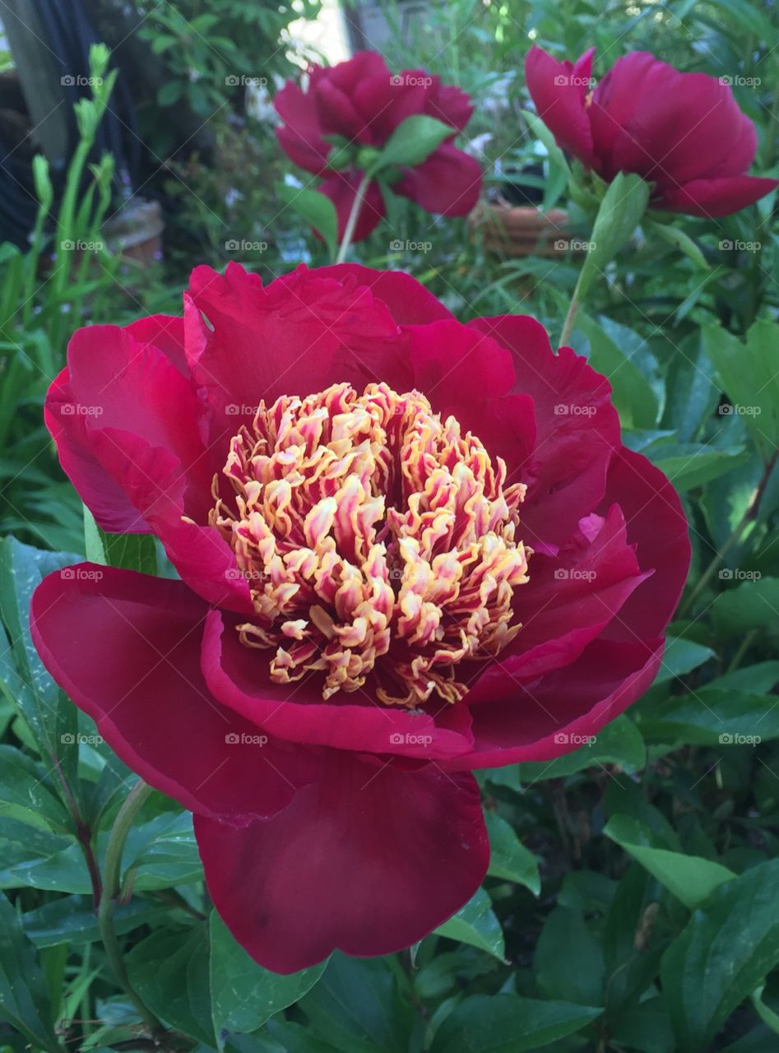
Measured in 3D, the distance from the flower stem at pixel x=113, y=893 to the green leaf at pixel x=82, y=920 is 38 millimetres.
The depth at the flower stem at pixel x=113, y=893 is 317 millimetres.
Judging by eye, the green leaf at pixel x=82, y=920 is 348 millimetres from the camera.
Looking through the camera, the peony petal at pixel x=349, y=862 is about 286 millimetres away.
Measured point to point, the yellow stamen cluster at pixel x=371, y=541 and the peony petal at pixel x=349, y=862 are 74 millimetres apart.
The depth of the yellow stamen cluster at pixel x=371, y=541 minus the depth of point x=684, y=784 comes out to -194 millimetres.
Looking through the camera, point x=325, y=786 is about 292 millimetres away.
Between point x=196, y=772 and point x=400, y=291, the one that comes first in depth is point x=196, y=772.
